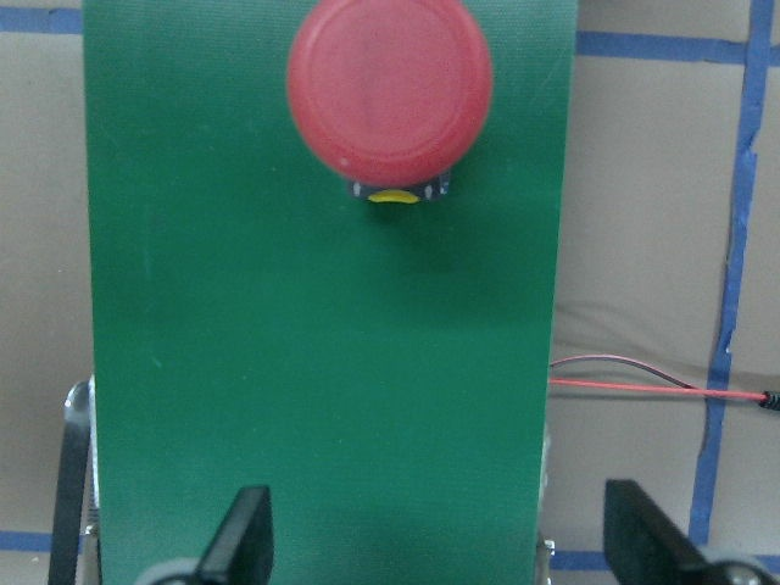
To center the red button seen at (391, 76) on the tool axis, the gripper moves 0.012 m to the left and 0.109 m up.
